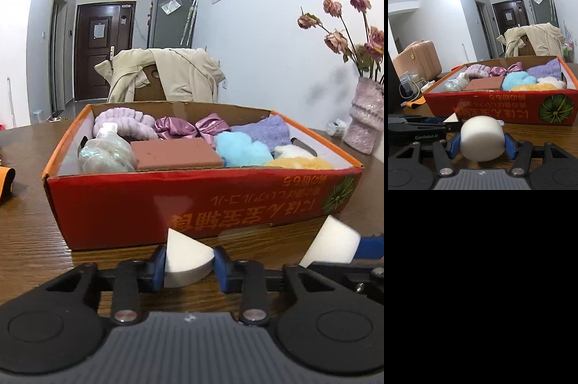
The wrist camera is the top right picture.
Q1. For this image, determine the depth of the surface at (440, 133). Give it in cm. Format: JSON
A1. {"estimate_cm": 15.4}

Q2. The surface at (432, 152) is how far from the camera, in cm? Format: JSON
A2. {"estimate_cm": 7.6}

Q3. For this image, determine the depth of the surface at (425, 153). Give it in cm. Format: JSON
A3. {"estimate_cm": 8.0}

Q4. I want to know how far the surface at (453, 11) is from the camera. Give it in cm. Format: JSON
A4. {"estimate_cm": 232.5}

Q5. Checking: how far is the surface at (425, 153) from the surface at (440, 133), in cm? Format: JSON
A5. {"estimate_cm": 7.6}

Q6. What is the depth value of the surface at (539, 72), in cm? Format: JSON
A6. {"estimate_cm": 29.0}

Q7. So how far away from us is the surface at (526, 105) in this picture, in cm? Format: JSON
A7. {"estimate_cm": 18.0}

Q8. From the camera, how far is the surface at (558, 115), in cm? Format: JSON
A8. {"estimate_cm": 16.6}

